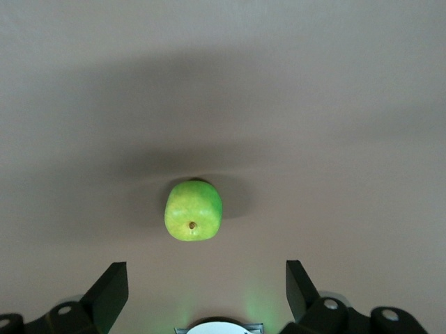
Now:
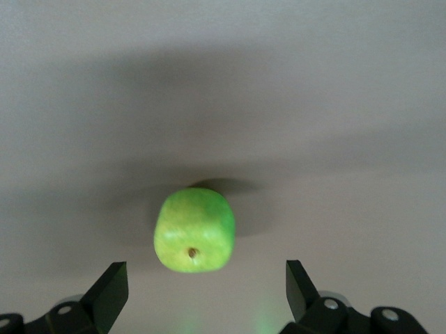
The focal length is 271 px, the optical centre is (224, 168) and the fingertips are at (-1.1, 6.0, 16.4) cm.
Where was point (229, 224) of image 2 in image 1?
[217, 205]
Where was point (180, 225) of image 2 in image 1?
[184, 205]
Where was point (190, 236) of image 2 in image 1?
[190, 212]
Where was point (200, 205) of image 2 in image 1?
[197, 191]
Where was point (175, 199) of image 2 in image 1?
[179, 188]
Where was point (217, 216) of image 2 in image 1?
[209, 199]
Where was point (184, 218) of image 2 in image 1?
[186, 200]
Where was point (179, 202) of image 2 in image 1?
[182, 190]
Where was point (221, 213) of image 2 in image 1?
[212, 197]
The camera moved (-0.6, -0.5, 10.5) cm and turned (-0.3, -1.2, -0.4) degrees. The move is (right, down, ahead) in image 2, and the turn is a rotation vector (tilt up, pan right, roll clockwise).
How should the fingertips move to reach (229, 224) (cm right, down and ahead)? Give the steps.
Match in image 1: (217, 205)
Lens distortion: small
With the camera's turn undone = (217, 205) rotated by (0.3, 1.2, 0.4) degrees = (222, 204)
Parallax in y = 204 - 224 = -20 px
Pixels from centre = 204 - 168 = 36 px
Depth = (focal length * move down - pixels from centre * move ahead) / parallax = (271 * (-0.5) - 36 * 10.5) / (-20) = (-135.5 - 378) / (-20) = -513.5 / (-20) = 25.7 cm
Right of the camera = (x - centre x) * depth / focal length = (229 - 224) * 25.7 / 271 = 0.5 cm
Down from the camera = (y - centre y) * depth / focal length = (224 - 168) * 25.7 / 271 = 5.3 cm
Offset = (right, down, depth) - fingertips = (0.5, 5.3, 25.7) - (-1.1, 6.0, 16.4) = (1.6, -0.7, 9.3) cm
Between the fingers? no
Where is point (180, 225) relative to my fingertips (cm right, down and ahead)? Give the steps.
Match in image 1: (184, 205)
Lens distortion: small
With the camera's turn undone = (184, 205) rotated by (0.3, 1.2, 0.4) degrees = (190, 203)
Parallax in y = 203 - 225 = -22 px
Pixels from centre = 203 - 168 = 35 px
Depth = (focal length * move down - pixels from centre * move ahead) / parallax = (271 * (-0.5) - 35 * 10.5) / (-22) = (-135.5 - 367.5) / (-22) = -503 / (-22) = 22.9 cm
Right of the camera = (x - centre x) * depth / focal length = (180 - 224) * 22.9 / 271 = -3.7 cm
Down from the camera = (y - centre y) * depth / focal length = (225 - 168) * 22.9 / 271 = 4.8 cm
Offset = (right, down, depth) - fingertips = (-3.7, 4.8, 22.9) - (-1.1, 6.0, 16.4) = (-2.6, -1.2, 6.5) cm
Between the fingers? no
